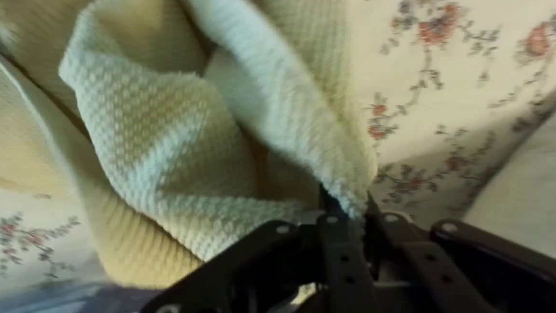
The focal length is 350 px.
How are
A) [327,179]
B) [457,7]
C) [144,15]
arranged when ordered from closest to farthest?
[327,179] < [144,15] < [457,7]

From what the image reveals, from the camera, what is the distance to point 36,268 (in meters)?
0.428

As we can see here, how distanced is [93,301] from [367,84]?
398 millimetres

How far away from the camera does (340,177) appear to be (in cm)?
14.1

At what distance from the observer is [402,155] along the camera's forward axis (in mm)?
401

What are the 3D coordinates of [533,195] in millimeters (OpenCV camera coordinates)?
(230, 35, 316)

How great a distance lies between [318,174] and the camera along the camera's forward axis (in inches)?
5.69

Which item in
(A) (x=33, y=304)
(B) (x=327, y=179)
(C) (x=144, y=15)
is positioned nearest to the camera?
(B) (x=327, y=179)

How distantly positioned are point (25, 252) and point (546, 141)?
0.592 meters

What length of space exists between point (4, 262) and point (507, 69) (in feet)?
1.981

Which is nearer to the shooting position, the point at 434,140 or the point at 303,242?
the point at 303,242

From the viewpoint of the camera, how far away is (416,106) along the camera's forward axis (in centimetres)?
37.4

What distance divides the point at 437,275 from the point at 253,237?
0.056 meters

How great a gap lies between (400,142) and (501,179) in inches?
4.24

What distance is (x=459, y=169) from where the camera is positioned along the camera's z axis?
419mm

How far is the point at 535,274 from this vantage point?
0.096 meters

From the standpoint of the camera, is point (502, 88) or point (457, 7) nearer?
point (457, 7)

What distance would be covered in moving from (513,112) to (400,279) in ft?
1.225

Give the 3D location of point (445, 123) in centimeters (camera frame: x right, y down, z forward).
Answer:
(18.4, -3.6, 38.8)

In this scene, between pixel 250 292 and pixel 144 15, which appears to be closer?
pixel 250 292

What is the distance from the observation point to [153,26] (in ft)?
0.674

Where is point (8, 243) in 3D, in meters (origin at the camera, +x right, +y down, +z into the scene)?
(-0.310, 0.100, 0.407)

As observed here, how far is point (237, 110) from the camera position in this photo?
17.4cm
